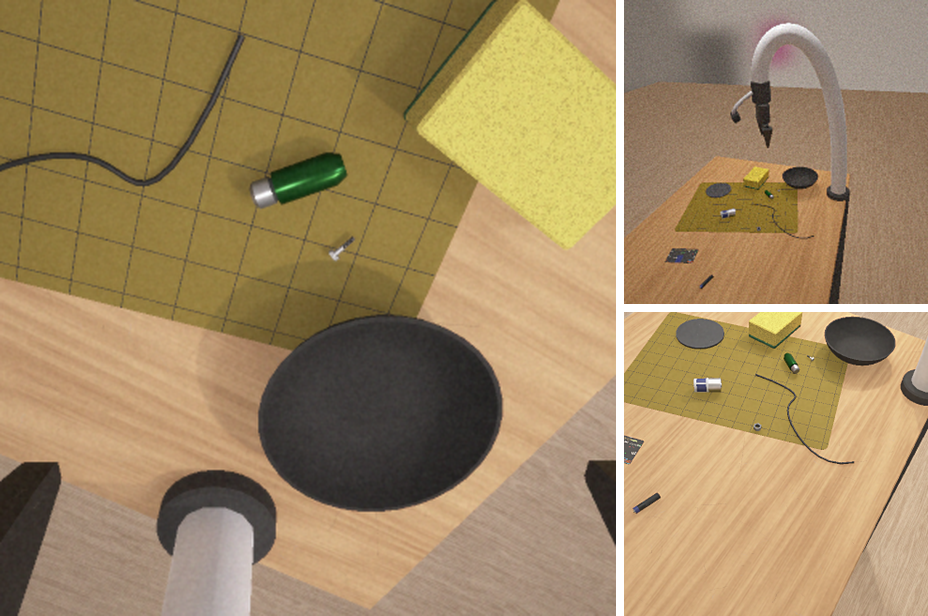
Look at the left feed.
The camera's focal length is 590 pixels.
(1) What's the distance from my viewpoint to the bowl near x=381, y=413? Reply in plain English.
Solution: Roughly 41.3 centimeters.
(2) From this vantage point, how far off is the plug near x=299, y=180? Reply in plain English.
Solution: I'd say 32.0 centimeters.
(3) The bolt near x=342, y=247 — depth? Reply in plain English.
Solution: It's 35.4 centimeters away.
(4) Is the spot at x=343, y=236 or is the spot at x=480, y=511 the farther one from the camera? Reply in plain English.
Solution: the spot at x=480, y=511
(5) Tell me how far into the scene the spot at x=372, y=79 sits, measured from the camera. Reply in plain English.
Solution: The camera is 31.6 centimeters from the spot at x=372, y=79.
